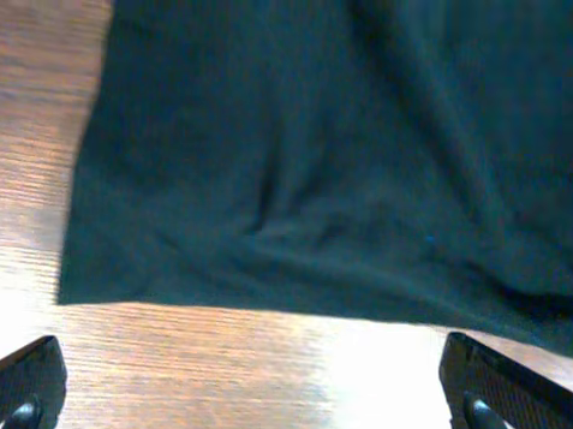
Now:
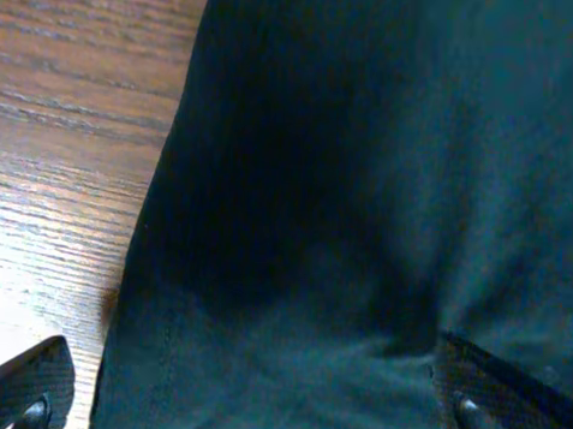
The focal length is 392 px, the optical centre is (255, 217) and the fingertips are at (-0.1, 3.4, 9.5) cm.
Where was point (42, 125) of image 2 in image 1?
[14, 100]
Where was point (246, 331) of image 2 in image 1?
[155, 213]
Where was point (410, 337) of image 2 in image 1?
[266, 217]
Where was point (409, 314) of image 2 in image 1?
[262, 202]
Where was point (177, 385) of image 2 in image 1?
[112, 255]
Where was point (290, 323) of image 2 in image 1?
[182, 208]
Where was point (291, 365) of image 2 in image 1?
[187, 240]
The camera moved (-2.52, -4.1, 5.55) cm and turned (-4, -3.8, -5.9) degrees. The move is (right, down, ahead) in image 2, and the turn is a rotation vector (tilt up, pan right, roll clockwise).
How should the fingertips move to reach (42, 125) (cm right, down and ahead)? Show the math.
In image 1: (14, 100)
Lens distortion: small
With the camera's turn undone = (14, 100) rotated by (4, 3.8, 5.9) degrees = (57, 52)
Disparity in y = 52 - 125 = -73 px
Pixels from centre = 52 - 217 = -165 px
Depth = (focal length * move down - pixels from centre * move ahead) / disparity = (392 * (-4.1) - (-165) * 5.55) / (-73) = (-1607.2 - (-915.75)) / (-73) = -691.45 / (-73) = 9.5 cm
Right of the camera = (x - centre x) * depth / focal length = (42 - 255) * 9.5 / 392 = -5.2 cm
Down from the camera = (y - centre y) * depth / focal length = (125 - 217) * 9.5 / 392 = -2.2 cm
From the fingertips = (right, down, depth) - fingertips = (-5.2, -2.2, 9.5) - (-0.1, 3.4, 9.5) = (-5.1, -5.6, 0.0) cm
If I closed now, would that point be between the fingertips? no
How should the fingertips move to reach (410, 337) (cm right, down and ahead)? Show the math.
In image 1: (266, 217)
Lens distortion: small
With the camera's turn undone = (266, 217) rotated by (4, 3.8, 5.9) degrees = (293, 192)
Disparity in y = 192 - 337 = -145 px
Pixels from centre = 192 - 217 = -25 px
Depth = (focal length * move down - pixels from centre * move ahead) / disparity = (392 * (-4.1) - (-25) * 5.55) / (-145) = (-1607.2 - (-138.75)) / (-145) = -1468.45 / (-145) = 10.1 cm
Right of the camera = (x - centre x) * depth / focal length = (410 - 255) * 10.1 / 392 = 4.0 cm
Down from the camera = (y - centre y) * depth / focal length = (337 - 217) * 10.1 / 392 = 3.1 cm
From the fingertips = (right, down, depth) - fingertips = (4.0, 3.1, 10.1) - (-0.1, 3.4, 9.5) = (4.1, -0.3, 0.6) cm
If I closed now, would that point be between the fingertips? maybe
